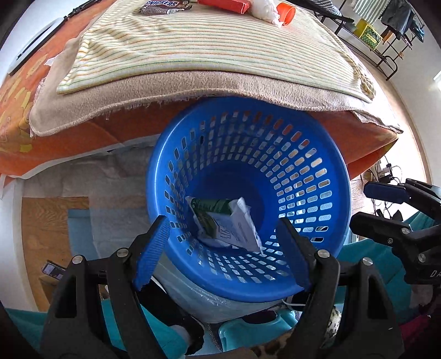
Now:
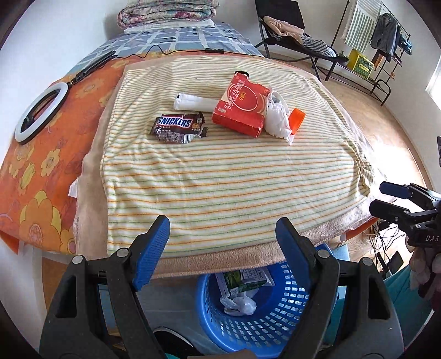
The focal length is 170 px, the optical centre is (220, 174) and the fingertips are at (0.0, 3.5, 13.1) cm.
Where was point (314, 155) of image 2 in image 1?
[305, 41]
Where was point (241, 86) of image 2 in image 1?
out of view
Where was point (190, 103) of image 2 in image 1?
out of view
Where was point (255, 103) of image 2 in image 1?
out of view
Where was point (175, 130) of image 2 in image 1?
[160, 7]
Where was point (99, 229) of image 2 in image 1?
[61, 78]
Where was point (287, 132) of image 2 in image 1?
[274, 15]
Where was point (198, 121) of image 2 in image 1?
[184, 2]
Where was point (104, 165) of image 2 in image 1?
[84, 34]
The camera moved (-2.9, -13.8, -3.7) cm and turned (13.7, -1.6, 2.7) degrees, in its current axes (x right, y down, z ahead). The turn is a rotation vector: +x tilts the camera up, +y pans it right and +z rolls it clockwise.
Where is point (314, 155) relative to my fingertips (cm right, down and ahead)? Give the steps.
In image 1: (305, 41)
Lens distortion: too large to triangulate
Depth by eye ≈ 26.5 cm
Right of the camera ≈ 16.3 cm
Down from the camera ≈ -3.3 cm
Offset = (right, down, depth) − fingertips = (16.3, -3.3, 26.5) − (0.0, 3.5, 13.1) = (16.3, -6.8, 13.4) cm
Between the fingers? no
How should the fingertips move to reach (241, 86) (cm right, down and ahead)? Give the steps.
In image 1: out of view, so can't triangulate
Depth by eye ≈ 28.3 cm
Right of the camera ≈ 3.9 cm
Down from the camera ≈ -16.1 cm
Offset = (right, down, depth) − fingertips = (3.9, -16.1, 28.3) − (0.0, 3.5, 13.1) = (3.9, -19.6, 15.2) cm
Between the fingers? no
